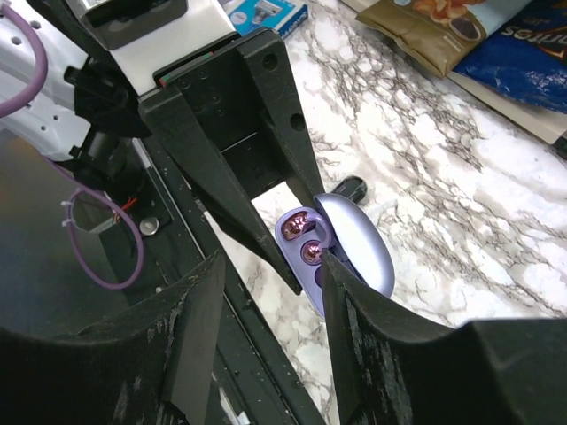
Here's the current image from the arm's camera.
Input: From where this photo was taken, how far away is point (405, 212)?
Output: About 49.8 cm.
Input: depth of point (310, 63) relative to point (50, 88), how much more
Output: About 33.7 cm further away.
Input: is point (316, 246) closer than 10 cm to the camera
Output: No.
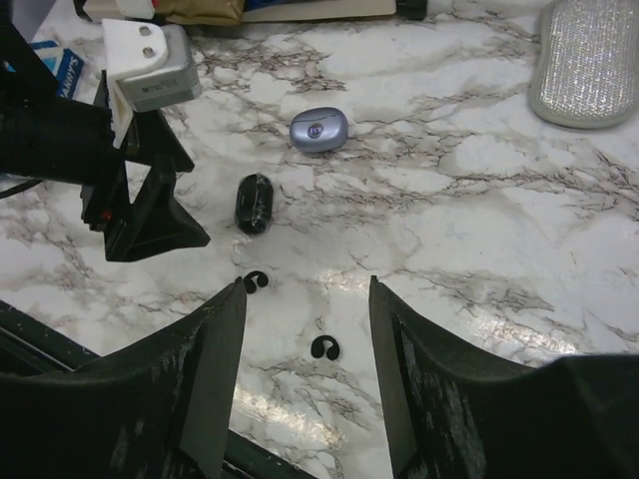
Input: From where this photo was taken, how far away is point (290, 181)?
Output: About 42.9 cm.
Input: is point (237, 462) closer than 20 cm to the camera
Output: No.
